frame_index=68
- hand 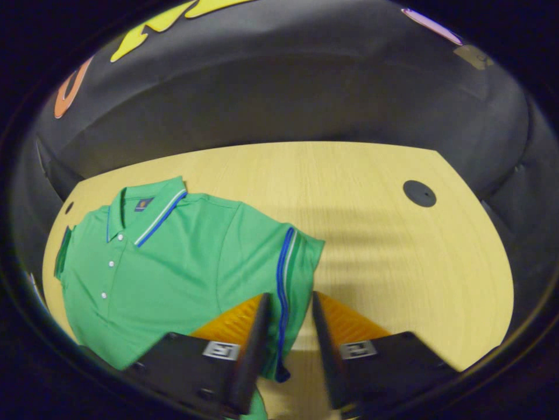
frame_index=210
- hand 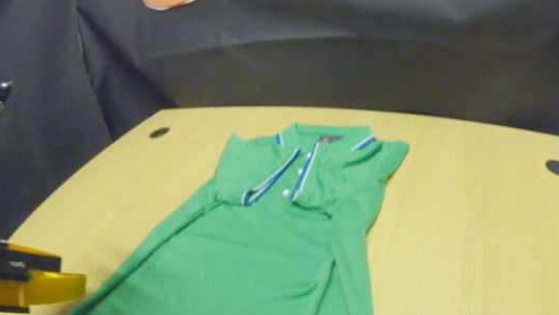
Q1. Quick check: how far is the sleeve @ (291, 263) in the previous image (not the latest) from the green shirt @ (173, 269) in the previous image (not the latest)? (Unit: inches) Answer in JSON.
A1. {"result_in": 4.6}

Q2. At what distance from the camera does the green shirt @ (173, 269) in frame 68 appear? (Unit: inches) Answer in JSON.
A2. {"result_in": 6.1}

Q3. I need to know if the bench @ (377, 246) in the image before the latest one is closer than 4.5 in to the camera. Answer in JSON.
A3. {"result": false}

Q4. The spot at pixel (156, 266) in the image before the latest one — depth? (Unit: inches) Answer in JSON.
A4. {"result_in": 6.1}

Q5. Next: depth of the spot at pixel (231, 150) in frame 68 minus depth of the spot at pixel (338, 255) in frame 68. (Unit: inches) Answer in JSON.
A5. {"result_in": 5.8}

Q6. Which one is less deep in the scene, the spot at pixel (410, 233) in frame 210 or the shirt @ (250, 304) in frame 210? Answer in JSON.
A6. {"result": "shirt @ (250, 304) in frame 210"}

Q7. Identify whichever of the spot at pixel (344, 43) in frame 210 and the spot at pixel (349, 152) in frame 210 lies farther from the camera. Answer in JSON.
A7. {"result": "spot at pixel (344, 43) in frame 210"}

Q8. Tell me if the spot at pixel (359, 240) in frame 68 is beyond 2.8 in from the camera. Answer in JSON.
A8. {"result": true}

